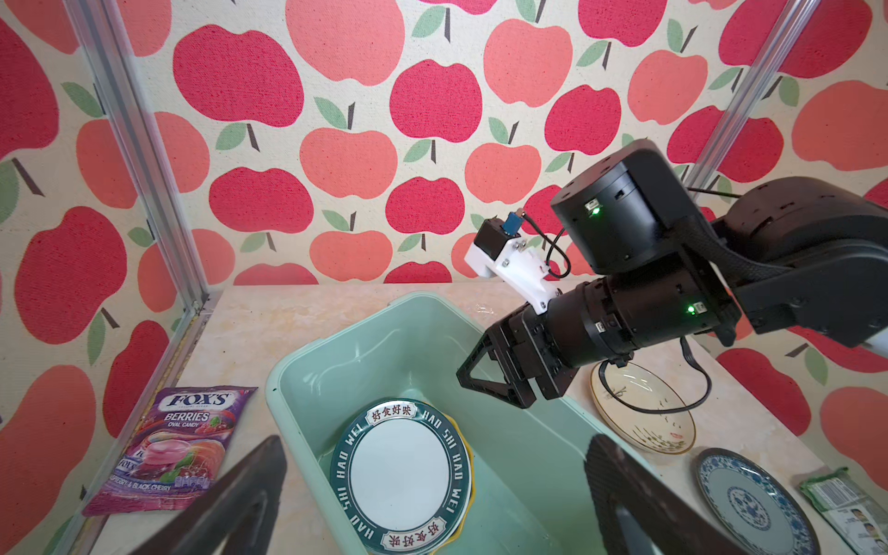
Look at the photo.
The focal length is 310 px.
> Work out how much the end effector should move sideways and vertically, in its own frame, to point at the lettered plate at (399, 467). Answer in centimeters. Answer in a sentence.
To center the lettered plate at (399, 467) on the tool axis, the gripper moves 4.8 cm to the left and 32.0 cm down.
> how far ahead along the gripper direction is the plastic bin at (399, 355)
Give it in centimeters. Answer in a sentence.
Depth-wise, along the approach, the plastic bin at (399, 355) lies in front of the fingers by 31.7 cm.
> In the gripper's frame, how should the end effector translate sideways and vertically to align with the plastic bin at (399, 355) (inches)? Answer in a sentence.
To line the gripper up with the plastic bin at (399, 355) in its own frame, it should move 2.1 in to the left and 9.3 in down.
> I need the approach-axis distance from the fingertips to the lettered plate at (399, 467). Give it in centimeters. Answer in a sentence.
The along-axis distance from the fingertips to the lettered plate at (399, 467) works out to 20.4 cm.
